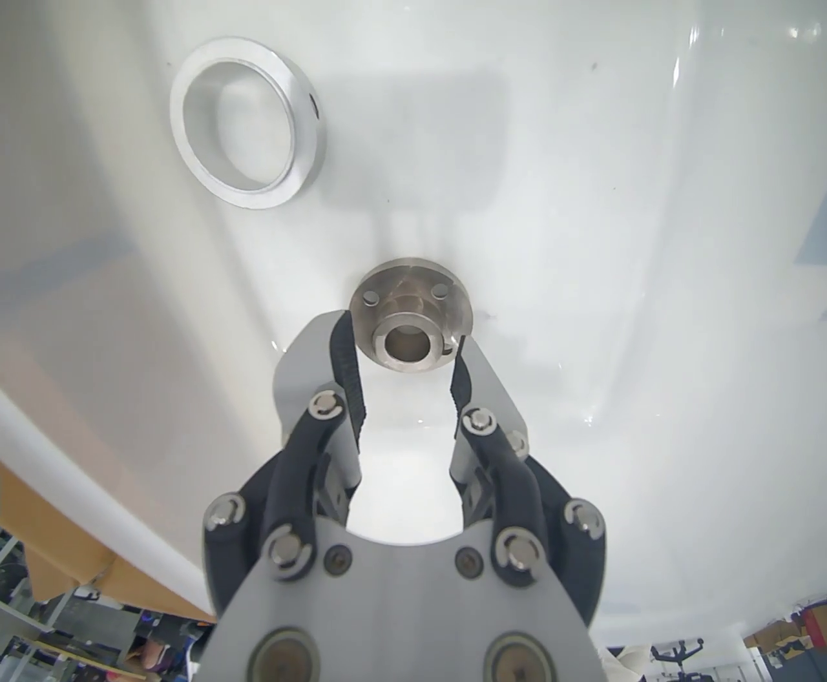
Width-wise, the central bore at [409, 344] comes in at 18 mm.
The actual distance between the round metal flange at [411, 313] and the central bore at [409, 344] is close to 13 mm.
